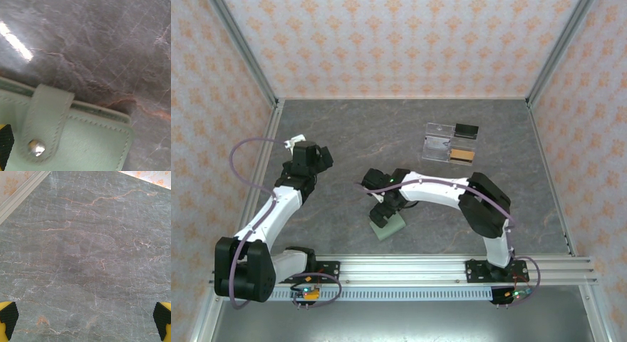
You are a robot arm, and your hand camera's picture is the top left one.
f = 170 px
Counting only the direction the gripper points, the card holder near [87, 139] is ahead of the jaw tips by 6 mm.
Right now, the metal stud near [36, 147] is 38 mm from the gripper tips.
The left/right displacement of the card holder near [87, 139] relative to the tool tip is 4 mm left.
The vertical component of the card holder near [87, 139]'s offset from the gripper axis, in the wrist image, is 12 mm down.
